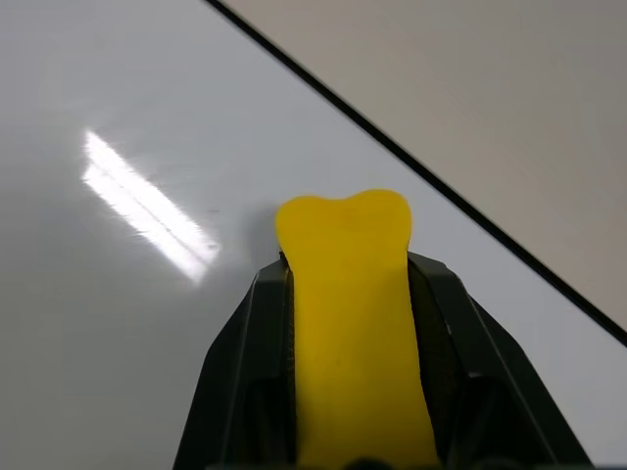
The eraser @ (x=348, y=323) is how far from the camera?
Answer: The camera is 3.1 inches from the eraser @ (x=348, y=323).
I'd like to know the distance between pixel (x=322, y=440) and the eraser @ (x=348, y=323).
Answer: Roughly 0.9 inches.
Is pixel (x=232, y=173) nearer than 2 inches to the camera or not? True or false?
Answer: false
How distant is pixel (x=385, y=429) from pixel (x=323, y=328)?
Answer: 0.8 inches or so.
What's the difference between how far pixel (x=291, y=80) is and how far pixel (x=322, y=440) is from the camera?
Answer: 2.5 inches behind.
